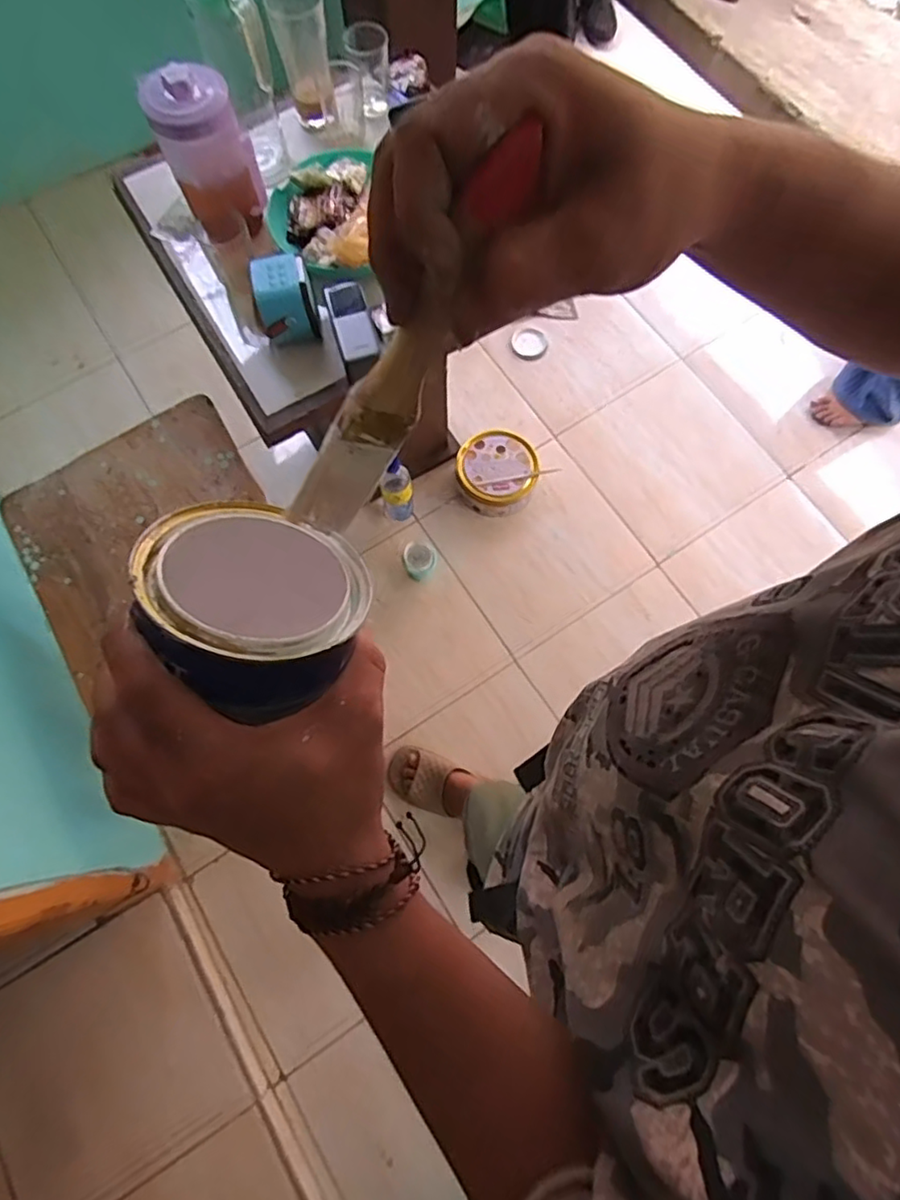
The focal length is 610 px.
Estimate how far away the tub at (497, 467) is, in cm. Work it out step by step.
Endpoints: (454, 471), (540, 471)
Physical size ~ 19.4 cm
Size in pixels = 540 - 454 = 86 px
Depth = focal length * physical size / size in pixels = 610 * 19.4 / 86 = 137.6 cm
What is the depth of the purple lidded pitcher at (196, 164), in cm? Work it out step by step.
Endpoints: (174, 62), (253, 237)
Physical size ~ 25.3 cm
Size in pixels = sqrt((253 - 174)**2 + (237 - 62)**2) = 192 px
Depth = focal length * physical size / size in pixels = 610 * 25.3 / 192 = 80.4 cm
